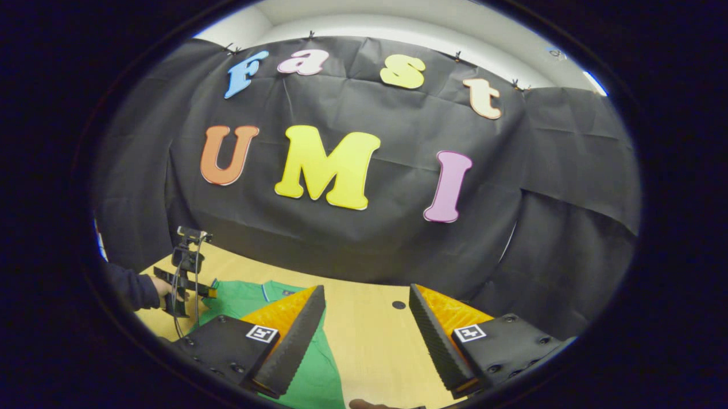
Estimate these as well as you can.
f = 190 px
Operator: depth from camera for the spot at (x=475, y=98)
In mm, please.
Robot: It's 624 millimetres away.
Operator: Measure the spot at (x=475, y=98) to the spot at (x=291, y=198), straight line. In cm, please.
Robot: Estimated: 98.2 centimetres.
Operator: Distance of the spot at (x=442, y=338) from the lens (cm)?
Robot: It's 6.2 centimetres away.
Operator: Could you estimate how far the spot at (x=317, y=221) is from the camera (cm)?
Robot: 66.6 centimetres.
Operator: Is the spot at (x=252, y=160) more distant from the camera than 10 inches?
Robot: Yes
